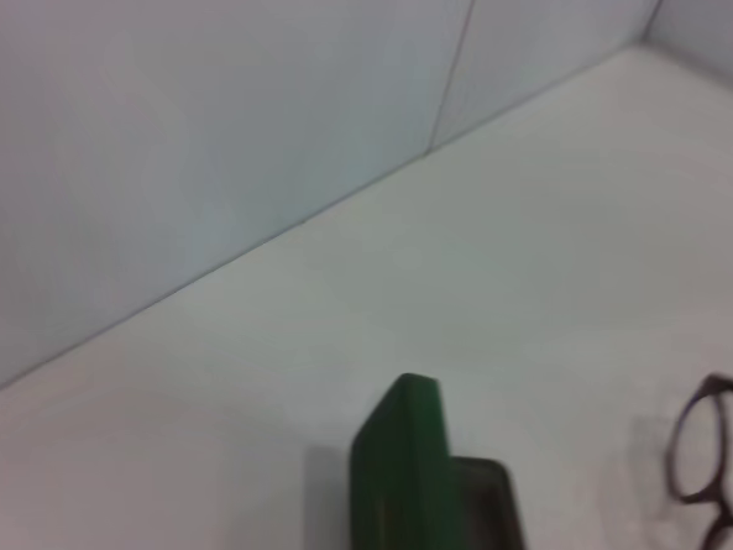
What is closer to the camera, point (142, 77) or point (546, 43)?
point (142, 77)

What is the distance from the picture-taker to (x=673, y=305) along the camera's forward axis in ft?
1.626

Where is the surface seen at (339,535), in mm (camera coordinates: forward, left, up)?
(337, 12, -117)

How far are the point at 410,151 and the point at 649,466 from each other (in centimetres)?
26.7

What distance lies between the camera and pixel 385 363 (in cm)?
41.3

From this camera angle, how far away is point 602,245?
528mm

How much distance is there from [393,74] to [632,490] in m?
0.269

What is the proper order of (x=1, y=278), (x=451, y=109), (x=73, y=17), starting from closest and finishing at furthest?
1. (x=73, y=17)
2. (x=1, y=278)
3. (x=451, y=109)

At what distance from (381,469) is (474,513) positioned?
63 millimetres

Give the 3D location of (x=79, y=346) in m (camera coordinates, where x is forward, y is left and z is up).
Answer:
(0.381, 0.145, -0.036)

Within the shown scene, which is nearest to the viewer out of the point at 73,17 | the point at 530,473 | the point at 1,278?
the point at 73,17

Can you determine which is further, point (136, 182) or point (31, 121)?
point (136, 182)

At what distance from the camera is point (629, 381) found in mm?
439

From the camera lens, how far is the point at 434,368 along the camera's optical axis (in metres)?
0.417

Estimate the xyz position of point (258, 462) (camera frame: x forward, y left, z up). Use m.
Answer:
(0.355, 0.051, -0.089)

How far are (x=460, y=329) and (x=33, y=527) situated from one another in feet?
0.802

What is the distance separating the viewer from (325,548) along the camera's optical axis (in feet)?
1.087

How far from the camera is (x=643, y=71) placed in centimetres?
74.8

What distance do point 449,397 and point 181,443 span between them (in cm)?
14.2

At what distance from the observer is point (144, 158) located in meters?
0.333

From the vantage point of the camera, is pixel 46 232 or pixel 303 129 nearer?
pixel 46 232

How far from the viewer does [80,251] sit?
13.32 inches

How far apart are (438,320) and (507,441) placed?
0.280 ft
